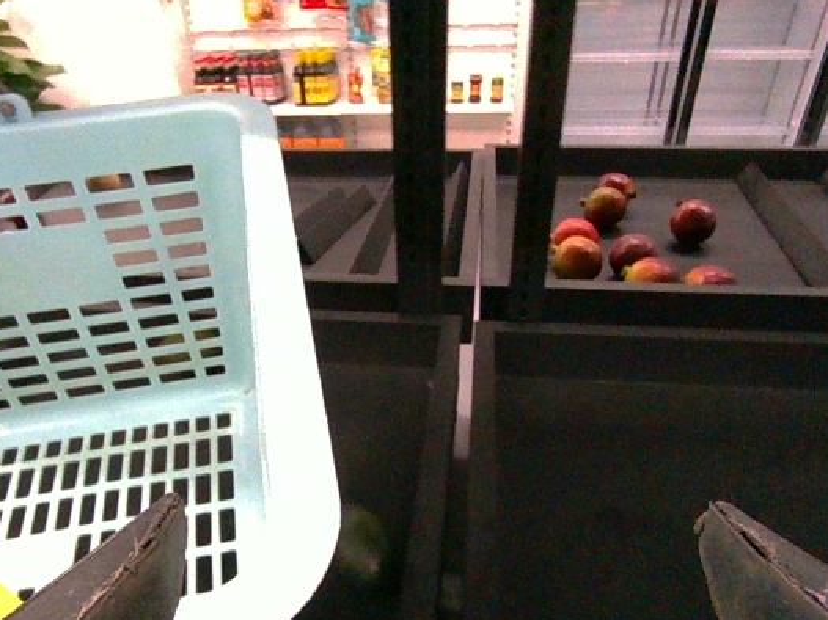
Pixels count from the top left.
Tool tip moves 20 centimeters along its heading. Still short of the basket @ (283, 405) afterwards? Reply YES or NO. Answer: NO
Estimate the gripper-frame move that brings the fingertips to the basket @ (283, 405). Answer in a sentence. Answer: Move the gripper 4.0 centimeters to the left, 2.9 centimeters down and 8.1 centimeters forward.
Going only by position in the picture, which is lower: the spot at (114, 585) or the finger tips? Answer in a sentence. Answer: The spot at (114, 585) is lower in the picture.
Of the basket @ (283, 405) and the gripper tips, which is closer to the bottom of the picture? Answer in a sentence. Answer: The gripper tips are nearer the bottom of the picture than the basket @ (283, 405).
